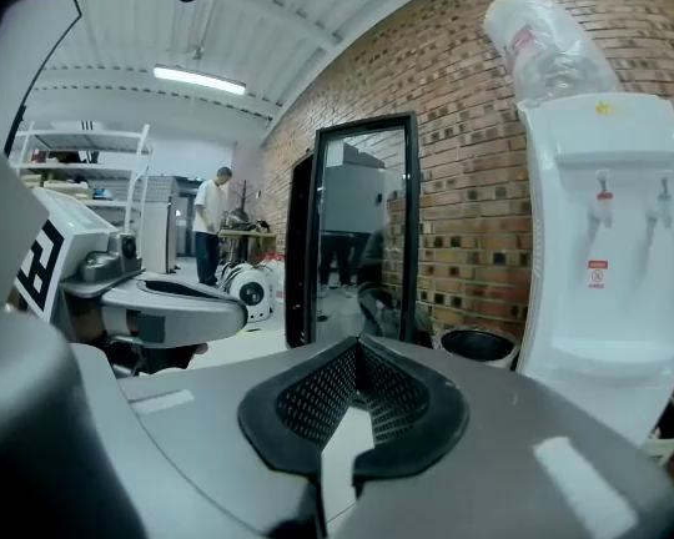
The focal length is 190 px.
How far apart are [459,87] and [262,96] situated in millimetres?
3338

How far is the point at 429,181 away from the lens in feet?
2.293

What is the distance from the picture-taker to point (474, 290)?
0.600 m

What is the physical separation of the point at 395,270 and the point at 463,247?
1.049ft

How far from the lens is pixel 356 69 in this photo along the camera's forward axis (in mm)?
990

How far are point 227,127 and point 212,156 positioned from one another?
0.628 meters

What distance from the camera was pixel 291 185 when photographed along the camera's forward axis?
93.9cm

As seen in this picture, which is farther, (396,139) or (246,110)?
(246,110)

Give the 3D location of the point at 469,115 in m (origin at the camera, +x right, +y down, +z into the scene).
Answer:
(0.533, -0.620, 0.499)

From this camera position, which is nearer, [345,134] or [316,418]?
[316,418]

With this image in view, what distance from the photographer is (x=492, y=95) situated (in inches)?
15.83

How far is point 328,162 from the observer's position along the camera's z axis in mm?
611

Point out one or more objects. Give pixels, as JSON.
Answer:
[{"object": "dispenser", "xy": [605, 266]}]

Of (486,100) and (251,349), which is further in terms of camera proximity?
(251,349)

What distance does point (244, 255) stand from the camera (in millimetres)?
2519

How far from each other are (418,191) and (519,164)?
16.53 inches

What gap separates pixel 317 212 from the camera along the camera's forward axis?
2.085ft

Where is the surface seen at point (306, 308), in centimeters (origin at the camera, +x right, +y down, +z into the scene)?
(-11.0, 14.1, 67.8)
